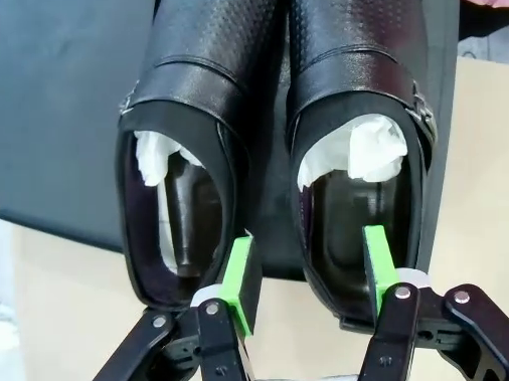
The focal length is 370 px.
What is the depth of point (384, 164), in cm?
16.8
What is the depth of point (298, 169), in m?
0.160
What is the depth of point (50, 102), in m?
0.265
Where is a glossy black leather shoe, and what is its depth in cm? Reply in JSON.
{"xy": [196, 96], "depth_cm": 16.3}
